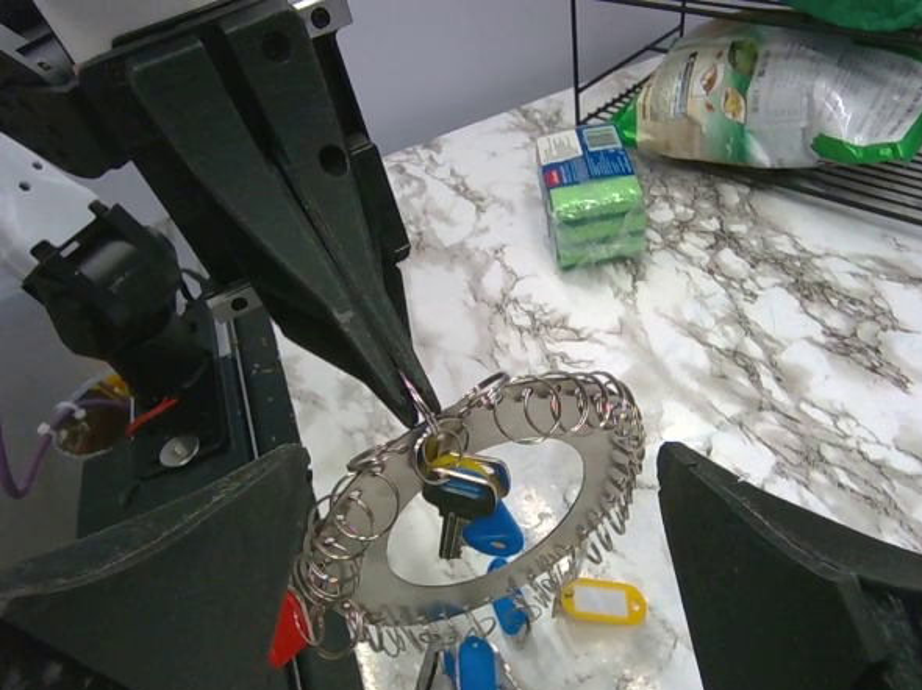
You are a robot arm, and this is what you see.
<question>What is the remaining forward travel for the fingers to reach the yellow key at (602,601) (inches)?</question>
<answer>About 1.6 inches.</answer>
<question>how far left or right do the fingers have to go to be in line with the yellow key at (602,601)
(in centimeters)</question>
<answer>6.0 centimeters right, more or less.</answer>
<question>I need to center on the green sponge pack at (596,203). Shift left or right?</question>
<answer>From what I can see, right.</answer>
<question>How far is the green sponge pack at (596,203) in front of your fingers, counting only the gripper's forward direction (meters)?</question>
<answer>Roughly 0.333 meters ahead of the tips.</answer>
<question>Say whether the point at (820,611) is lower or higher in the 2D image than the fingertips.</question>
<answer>In the 2D image, the point at (820,611) appears lower than the fingertips.</answer>
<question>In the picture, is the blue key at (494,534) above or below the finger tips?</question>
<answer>In the picture, the blue key at (494,534) is below the finger tips.</answer>
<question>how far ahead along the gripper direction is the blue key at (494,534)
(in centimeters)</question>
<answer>Around 1.7 centimeters forward.</answer>
